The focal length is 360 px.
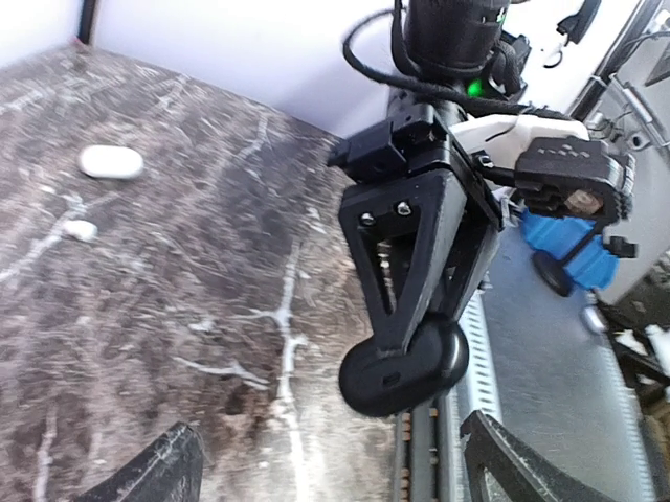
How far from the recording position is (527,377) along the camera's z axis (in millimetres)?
371

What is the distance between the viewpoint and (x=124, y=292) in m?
0.251

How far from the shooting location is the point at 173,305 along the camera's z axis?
0.866ft

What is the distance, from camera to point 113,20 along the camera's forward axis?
0.564 m

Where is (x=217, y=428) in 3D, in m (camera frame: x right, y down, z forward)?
(-0.073, 0.117, 0.213)

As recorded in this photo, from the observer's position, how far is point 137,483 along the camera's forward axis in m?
0.060

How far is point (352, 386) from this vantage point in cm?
15.5

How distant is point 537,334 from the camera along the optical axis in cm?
44.3

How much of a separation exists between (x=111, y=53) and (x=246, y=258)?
0.556m

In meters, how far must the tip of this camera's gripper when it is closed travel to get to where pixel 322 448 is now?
0.165

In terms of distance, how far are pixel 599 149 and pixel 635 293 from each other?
1490 millimetres

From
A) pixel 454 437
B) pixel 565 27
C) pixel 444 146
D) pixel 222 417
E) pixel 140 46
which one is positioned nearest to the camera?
pixel 444 146

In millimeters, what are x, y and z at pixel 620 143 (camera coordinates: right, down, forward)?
(658, -244, 590)

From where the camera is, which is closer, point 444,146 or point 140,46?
point 444,146

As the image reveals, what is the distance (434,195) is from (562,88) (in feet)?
2.132

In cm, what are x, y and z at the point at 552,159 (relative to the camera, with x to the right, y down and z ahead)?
(9.5, -3.9, 12.7)

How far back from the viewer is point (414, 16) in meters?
0.165

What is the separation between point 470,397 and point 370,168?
265 mm

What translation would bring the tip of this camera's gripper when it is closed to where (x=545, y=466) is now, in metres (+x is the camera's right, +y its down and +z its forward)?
(0.047, -0.006, -0.032)

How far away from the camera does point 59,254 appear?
243mm

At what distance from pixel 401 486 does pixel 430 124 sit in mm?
250

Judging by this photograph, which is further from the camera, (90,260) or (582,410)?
(582,410)

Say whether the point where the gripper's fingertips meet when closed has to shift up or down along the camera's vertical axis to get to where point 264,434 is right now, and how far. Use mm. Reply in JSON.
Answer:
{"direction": "down", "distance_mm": 71}

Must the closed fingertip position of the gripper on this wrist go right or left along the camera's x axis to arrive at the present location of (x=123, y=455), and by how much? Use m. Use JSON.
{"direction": "left", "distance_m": 0.128}

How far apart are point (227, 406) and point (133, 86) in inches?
19.89

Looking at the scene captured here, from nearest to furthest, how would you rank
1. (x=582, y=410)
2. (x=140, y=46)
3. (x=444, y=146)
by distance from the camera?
(x=444, y=146)
(x=582, y=410)
(x=140, y=46)

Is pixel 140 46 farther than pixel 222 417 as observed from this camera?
Yes
